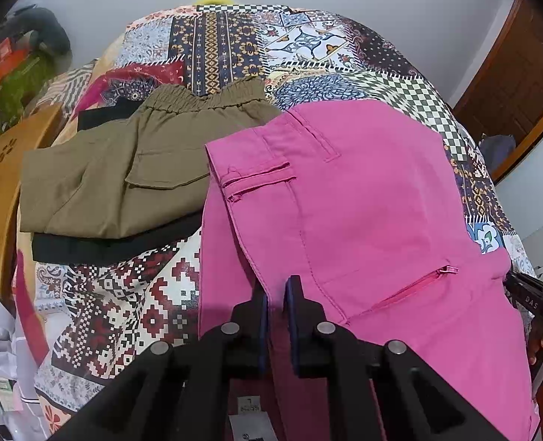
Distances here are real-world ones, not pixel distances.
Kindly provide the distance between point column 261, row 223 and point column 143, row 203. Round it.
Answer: ~0.13 metres.
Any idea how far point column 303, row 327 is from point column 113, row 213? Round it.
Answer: ~0.20 metres.
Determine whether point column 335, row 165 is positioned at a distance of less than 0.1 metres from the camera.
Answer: No.
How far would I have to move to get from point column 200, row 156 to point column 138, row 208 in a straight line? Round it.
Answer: ~0.08 metres.
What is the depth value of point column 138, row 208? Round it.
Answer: ~0.19 metres.
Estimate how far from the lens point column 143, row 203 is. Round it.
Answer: ~0.19 metres.
